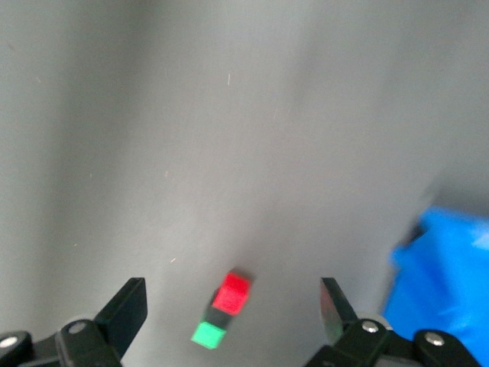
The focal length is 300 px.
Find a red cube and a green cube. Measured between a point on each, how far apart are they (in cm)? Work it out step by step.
Red cube: at (231, 297), depth ~ 39.7 cm
Green cube: at (208, 336), depth ~ 42.7 cm
Difference across the image ~ 7.7 cm
Depth difference = 42.7 - 39.7 = 3.0 cm
Straight-line distance = sqrt(difference across the image**2 + depth difference**2) = sqrt(7.7**2 + 3.0**2) = 8.3 cm
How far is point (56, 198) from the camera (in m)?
0.419
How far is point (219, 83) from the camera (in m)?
0.363
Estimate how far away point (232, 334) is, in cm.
45.5
